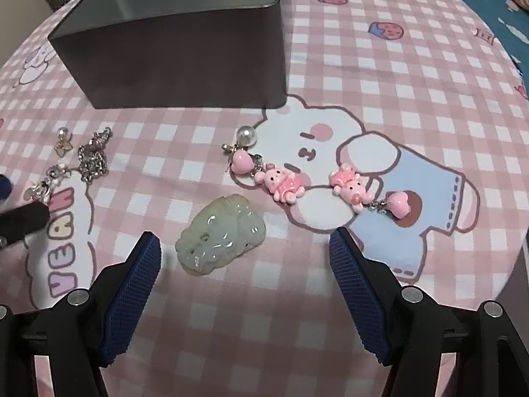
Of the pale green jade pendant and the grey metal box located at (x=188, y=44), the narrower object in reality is the pale green jade pendant.
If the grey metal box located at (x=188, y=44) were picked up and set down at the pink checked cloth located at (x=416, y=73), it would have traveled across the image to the right.
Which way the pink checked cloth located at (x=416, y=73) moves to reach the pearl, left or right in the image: left.
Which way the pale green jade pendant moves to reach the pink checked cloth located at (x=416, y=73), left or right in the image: right.
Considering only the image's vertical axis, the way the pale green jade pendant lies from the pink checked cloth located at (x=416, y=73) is down.
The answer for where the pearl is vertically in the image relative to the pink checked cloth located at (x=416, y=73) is down.
